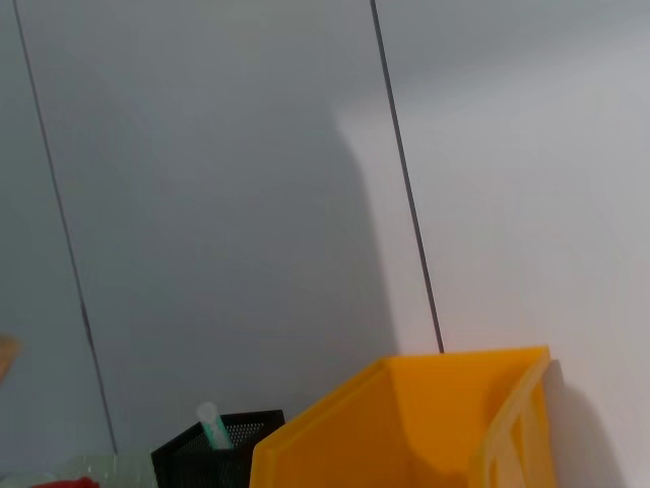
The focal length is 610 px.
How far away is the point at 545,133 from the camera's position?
18.35 inches

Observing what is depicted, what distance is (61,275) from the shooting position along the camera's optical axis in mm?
699

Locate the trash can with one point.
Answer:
(406, 428)

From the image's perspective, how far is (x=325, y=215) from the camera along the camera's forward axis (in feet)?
1.810

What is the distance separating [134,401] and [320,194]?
326mm

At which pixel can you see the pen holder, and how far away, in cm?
(218, 459), 41.4 cm

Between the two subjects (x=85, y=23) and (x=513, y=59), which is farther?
(x=85, y=23)

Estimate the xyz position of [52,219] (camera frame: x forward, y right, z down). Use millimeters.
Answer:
(694, -313, -30)

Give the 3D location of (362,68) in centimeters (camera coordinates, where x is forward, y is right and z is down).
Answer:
(52.2, 2.6, -15.0)

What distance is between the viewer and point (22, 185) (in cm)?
70.9

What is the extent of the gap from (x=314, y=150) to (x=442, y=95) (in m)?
0.122

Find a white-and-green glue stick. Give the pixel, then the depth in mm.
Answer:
(214, 425), 478 mm

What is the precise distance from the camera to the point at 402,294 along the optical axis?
53.2 centimetres

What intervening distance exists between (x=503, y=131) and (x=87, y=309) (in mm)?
483

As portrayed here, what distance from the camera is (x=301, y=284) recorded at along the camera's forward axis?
0.571 meters

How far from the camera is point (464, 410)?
0.491 meters

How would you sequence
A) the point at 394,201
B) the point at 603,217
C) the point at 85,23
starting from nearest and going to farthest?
1. the point at 603,217
2. the point at 394,201
3. the point at 85,23

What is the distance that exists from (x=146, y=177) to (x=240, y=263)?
0.137 meters

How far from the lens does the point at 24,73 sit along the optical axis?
27.02 inches

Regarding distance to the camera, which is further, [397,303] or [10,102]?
[10,102]
